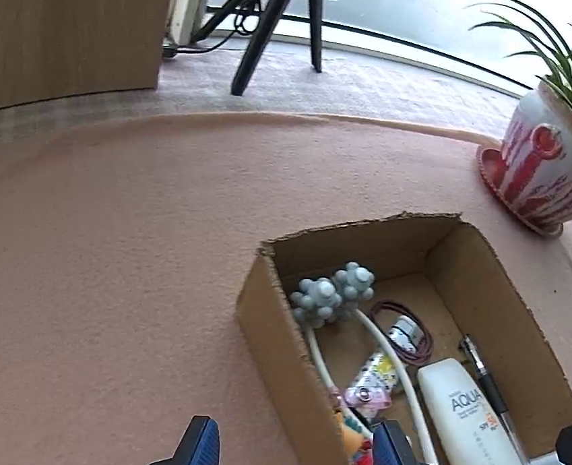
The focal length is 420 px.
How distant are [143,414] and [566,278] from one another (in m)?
0.470

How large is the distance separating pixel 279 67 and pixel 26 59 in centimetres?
28.8

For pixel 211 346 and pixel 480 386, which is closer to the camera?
pixel 211 346

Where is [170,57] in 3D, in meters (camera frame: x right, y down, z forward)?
(-0.125, -0.198, 0.420)

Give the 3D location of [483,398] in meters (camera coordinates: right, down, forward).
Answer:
(0.128, 0.102, 0.230)

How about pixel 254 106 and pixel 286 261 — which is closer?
pixel 286 261

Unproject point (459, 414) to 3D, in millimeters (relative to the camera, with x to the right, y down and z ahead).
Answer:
(104, 104, 214)

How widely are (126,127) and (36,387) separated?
0.718ft

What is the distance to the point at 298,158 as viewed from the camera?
1.187 feet

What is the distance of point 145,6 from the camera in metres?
0.316

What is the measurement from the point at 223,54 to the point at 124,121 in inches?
7.50

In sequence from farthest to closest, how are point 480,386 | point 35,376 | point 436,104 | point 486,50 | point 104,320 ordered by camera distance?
1. point 486,50
2. point 436,104
3. point 480,386
4. point 104,320
5. point 35,376

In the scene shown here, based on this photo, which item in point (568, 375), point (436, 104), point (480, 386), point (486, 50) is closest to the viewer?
point (480, 386)

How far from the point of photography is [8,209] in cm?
24.2

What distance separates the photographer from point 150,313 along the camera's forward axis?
229mm

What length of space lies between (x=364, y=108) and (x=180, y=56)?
0.220 metres

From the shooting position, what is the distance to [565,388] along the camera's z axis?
8.34 inches

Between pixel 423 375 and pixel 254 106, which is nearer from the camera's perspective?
pixel 423 375

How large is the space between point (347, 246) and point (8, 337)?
8.01 inches

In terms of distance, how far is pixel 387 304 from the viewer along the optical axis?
275 mm

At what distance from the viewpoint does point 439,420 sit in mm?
213

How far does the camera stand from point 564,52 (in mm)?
361

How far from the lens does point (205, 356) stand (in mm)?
223
